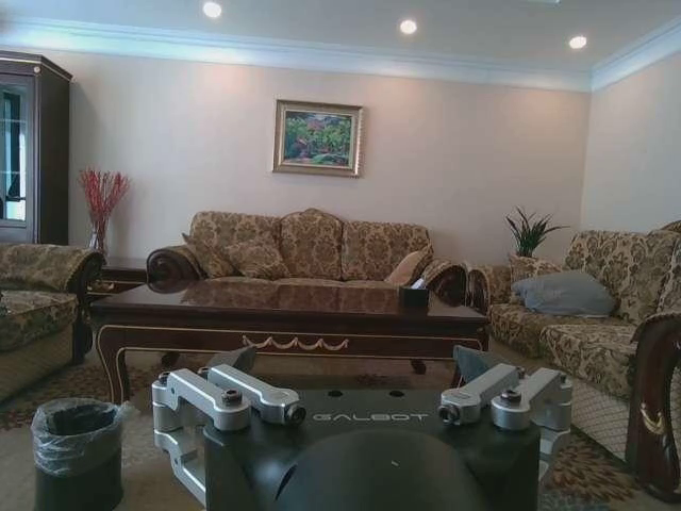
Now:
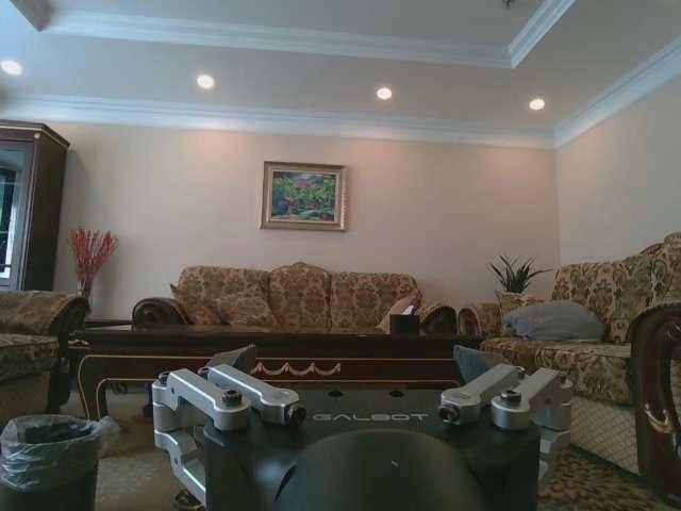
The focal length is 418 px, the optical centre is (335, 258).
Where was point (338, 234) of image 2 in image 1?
[352, 180]
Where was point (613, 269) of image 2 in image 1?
[633, 243]
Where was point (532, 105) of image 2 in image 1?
[572, 43]
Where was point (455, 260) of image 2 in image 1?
[471, 210]
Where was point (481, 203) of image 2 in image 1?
[503, 151]
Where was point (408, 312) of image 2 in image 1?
[417, 285]
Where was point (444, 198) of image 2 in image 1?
[464, 144]
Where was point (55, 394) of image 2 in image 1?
[79, 343]
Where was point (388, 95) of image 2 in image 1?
[413, 28]
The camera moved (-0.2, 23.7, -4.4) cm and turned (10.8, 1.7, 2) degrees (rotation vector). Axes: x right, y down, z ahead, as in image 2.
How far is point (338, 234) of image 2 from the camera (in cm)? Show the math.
Same point in image 1: (352, 180)
Lens distortion: small
Corrected for the turn = (352, 180) rotated by (-10.8, -1.7, -2) degrees = (338, 259)
Parallax in y = 259 - 234 = 25 px
Pixels from centre = 259 - 258 = 1 px
Depth = (focal length × move down - pixels from centre × move ahead) / parallax = (418 × 23.7 - 1 × (-4.4)) / 25 = (9906.6 - (-4.4)) / 25 = 9911 / 25 = 396.4 cm
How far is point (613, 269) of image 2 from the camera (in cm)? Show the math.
Same point in image 1: (633, 243)
Lens distortion: small
Corrected for the turn = (633, 243) rotated by (-10.8, -1.7, -2) degrees = (618, 312)
Parallax in y = 312 - 269 = 43 px
Pixels from centre = 312 - 258 = 54 px
Depth = (focal length × move down - pixels from centre × move ahead) / parallax = (418 × 23.7 - 54 × (-4.4)) / 43 = (9906.6 - (-237.6)) / 43 = 10144.2 / 43 = 235.9 cm
